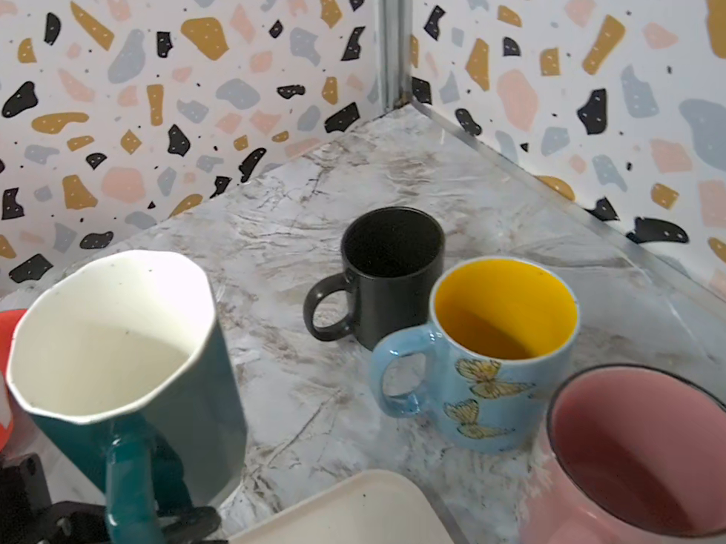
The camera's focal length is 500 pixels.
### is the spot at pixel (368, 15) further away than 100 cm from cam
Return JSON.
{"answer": false}

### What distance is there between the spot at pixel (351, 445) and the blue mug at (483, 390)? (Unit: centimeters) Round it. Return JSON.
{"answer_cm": 12}

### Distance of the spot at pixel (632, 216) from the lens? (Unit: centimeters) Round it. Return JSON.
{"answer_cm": 57}

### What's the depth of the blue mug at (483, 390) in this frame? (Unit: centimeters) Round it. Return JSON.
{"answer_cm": 35}

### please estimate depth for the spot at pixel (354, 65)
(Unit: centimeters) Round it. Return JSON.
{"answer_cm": 74}

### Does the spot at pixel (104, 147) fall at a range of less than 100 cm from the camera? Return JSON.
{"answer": true}

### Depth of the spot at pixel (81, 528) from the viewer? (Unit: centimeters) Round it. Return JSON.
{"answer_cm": 18}

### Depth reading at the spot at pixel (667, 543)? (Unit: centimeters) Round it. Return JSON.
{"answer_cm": 27}

